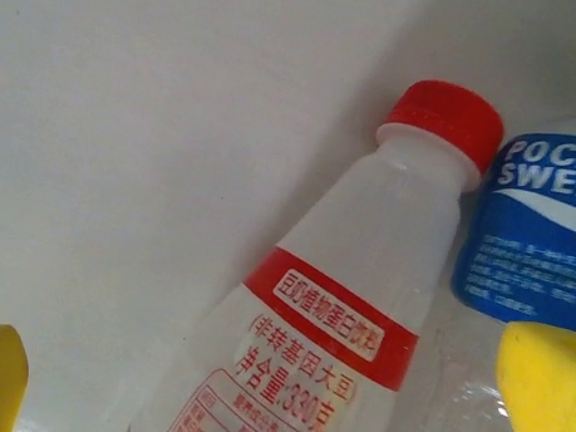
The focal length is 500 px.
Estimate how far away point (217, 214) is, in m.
0.149
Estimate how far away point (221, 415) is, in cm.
10.2
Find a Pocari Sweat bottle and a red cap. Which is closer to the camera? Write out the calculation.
Pocari Sweat bottle: at (571, 230), depth ≈ 10.5 cm
Red cap: at (448, 122), depth ≈ 12.7 cm
Depths: 10.5 < 12.7
Closer: Pocari Sweat bottle
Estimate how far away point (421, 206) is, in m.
0.126
